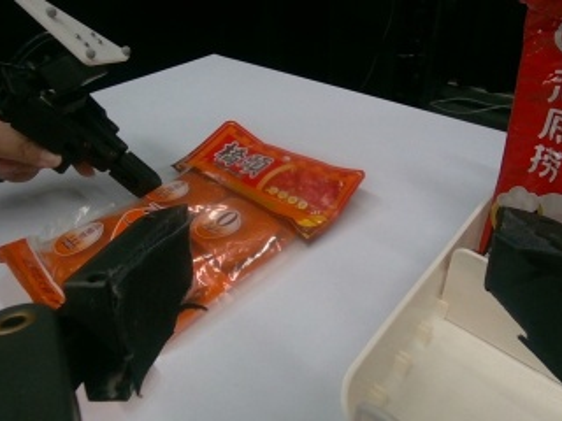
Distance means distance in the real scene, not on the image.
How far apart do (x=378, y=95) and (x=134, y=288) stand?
1732 millimetres

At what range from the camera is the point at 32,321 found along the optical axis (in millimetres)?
62

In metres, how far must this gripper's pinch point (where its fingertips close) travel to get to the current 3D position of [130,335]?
0.06

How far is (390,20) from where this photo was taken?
140.7 cm

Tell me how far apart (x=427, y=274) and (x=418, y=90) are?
1.74 m

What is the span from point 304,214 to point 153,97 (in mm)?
389

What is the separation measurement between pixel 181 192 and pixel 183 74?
0.39 m

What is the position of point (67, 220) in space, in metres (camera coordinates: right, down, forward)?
(-0.193, 0.009, 0.355)

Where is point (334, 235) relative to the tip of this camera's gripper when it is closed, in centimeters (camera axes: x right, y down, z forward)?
(2.9, 1.5, 20.1)

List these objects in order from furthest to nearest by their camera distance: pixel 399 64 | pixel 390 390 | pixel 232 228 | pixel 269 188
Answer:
pixel 399 64 > pixel 269 188 > pixel 232 228 > pixel 390 390

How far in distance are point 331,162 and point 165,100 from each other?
294mm

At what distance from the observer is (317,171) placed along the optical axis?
331 mm

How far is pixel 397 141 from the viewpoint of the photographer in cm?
43.1

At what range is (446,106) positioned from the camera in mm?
1904

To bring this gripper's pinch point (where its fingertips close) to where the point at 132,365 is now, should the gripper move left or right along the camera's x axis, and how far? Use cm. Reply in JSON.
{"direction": "left", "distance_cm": 4.1}

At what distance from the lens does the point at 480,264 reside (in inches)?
7.82

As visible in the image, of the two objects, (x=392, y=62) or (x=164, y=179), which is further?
(x=392, y=62)

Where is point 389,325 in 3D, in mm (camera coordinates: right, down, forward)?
(53, 56, 182)

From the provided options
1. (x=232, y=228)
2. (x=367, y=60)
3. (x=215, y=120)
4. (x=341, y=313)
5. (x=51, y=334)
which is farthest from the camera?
(x=367, y=60)

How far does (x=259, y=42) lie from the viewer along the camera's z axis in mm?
1607

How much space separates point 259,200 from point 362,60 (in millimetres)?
1403

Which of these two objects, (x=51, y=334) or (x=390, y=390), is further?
(x=390, y=390)

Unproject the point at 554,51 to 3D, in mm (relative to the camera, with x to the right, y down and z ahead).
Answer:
(131, -76, 174)

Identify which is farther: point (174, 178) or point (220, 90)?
point (220, 90)

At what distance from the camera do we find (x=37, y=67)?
28.9 centimetres

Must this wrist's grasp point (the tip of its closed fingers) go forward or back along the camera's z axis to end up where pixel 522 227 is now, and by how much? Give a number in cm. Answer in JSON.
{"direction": "back", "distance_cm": 3.1}

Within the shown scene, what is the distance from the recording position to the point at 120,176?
0.34 metres
